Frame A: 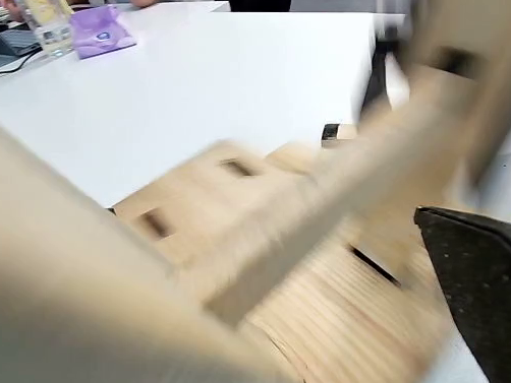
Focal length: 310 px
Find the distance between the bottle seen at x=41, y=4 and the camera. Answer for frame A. about 61 centimetres
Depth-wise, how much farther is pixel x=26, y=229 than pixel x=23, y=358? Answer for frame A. about 2 centimetres
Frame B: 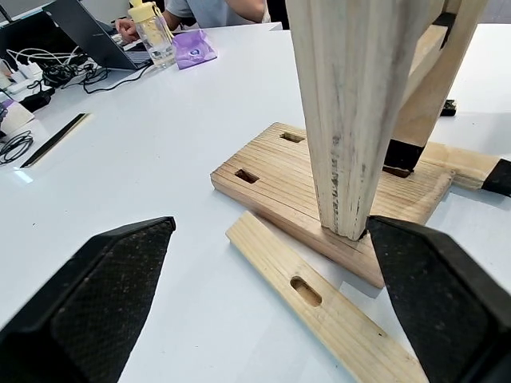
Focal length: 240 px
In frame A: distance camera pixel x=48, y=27 about 63 centimetres
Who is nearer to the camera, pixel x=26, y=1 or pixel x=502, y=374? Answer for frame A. pixel x=502, y=374
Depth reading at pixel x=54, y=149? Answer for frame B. about 55 centimetres
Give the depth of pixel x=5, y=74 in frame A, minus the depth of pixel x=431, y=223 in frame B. 41 centimetres
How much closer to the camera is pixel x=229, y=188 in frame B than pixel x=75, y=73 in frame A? 31 centimetres
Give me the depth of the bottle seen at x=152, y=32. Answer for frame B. about 70 centimetres
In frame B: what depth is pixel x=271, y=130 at about 32 centimetres
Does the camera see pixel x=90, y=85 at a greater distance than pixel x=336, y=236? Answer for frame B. yes
